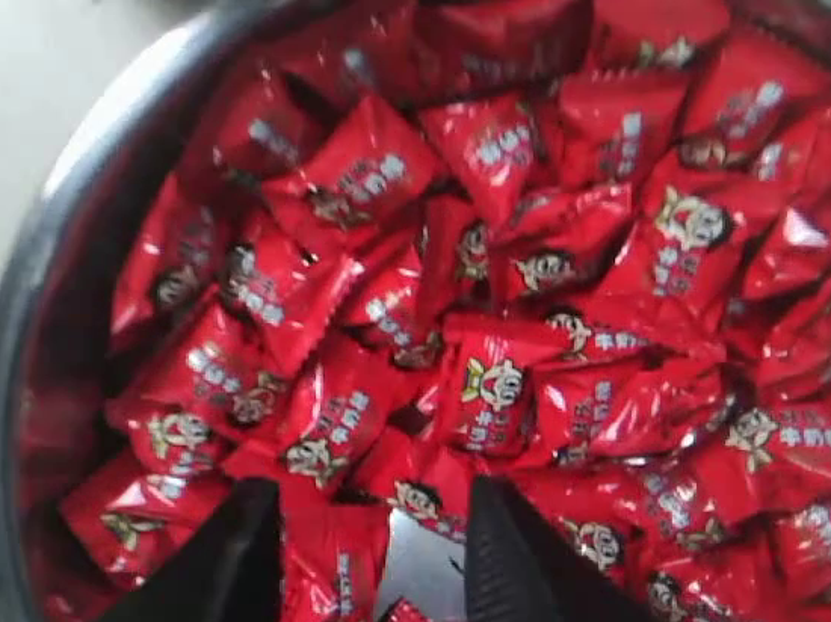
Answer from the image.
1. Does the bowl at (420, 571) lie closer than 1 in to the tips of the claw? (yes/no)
No.
